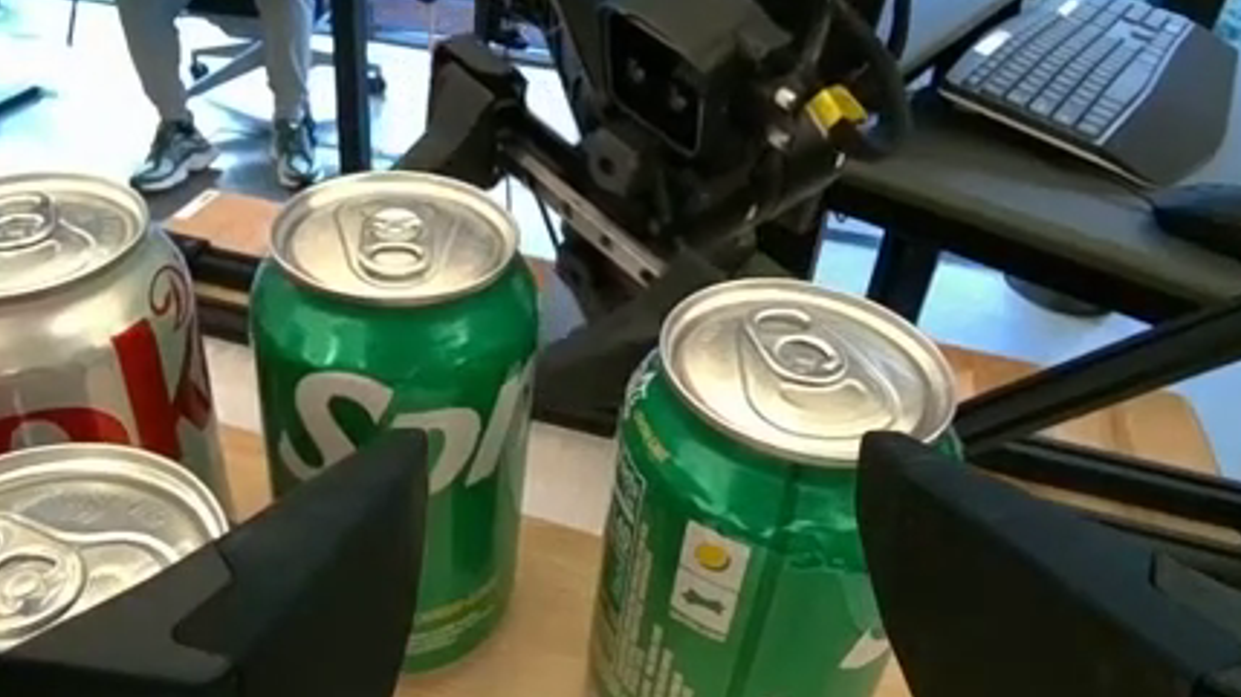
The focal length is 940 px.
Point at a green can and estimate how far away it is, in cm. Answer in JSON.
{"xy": [394, 299], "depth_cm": 19.2}
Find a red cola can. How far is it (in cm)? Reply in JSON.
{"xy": [36, 348], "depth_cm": 18.5}
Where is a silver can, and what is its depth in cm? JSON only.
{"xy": [62, 522], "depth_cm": 13.3}
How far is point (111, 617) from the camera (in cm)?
6.6
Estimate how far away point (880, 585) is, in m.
0.093
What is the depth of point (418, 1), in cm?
252.2
